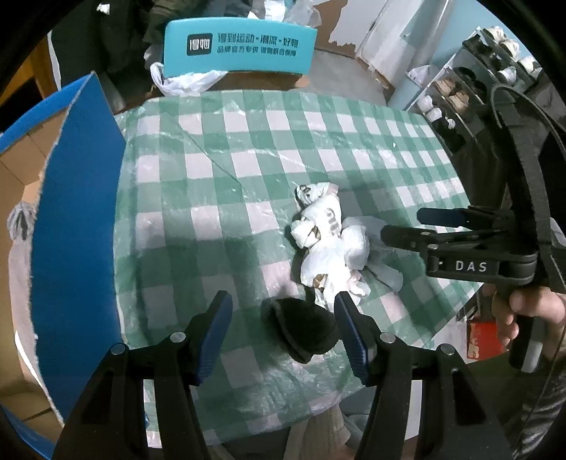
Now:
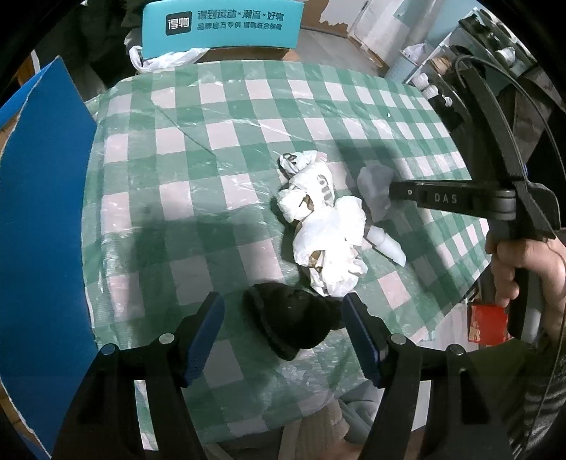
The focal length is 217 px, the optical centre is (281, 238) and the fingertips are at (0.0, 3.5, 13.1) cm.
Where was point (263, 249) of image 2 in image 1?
[281, 269]
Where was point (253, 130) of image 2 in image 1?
[273, 160]
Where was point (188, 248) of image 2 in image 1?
[217, 266]
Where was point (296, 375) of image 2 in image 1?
[308, 379]
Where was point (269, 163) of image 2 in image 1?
[287, 192]
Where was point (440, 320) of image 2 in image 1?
[435, 334]
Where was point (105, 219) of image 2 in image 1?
[140, 236]
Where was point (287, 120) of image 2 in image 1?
[303, 152]
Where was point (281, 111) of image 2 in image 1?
[298, 142]
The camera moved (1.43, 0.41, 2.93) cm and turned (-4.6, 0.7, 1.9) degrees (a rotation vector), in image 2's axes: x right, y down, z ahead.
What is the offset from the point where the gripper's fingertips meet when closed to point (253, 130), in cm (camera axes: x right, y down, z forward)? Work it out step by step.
Match in image 1: (273, 160)
Lens distortion: too large to triangulate
Depth by eye ≈ 21.1 cm
Right of the camera ≈ -3.1 cm
Down from the camera ≈ -11.7 cm
From the fingertips = (right, down, depth) − fingertips = (-3.1, -11.7, 21.1) − (0.0, 3.5, 13.1) = (-3.1, -15.2, 8.0) cm
Would the fingertips close on that exact spot? no
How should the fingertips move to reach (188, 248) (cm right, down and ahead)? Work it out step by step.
Match in image 1: (217, 266)
Lens distortion: too large to triangulate
Depth by eye ≈ 16.0 cm
Right of the camera ≈ -7.3 cm
Down from the camera ≈ 0.8 cm
From the fingertips = (right, down, depth) − fingertips = (-7.3, 0.8, 16.0) − (0.0, 3.5, 13.1) = (-7.3, -2.7, 2.9) cm
Would the fingertips close on that exact spot? no
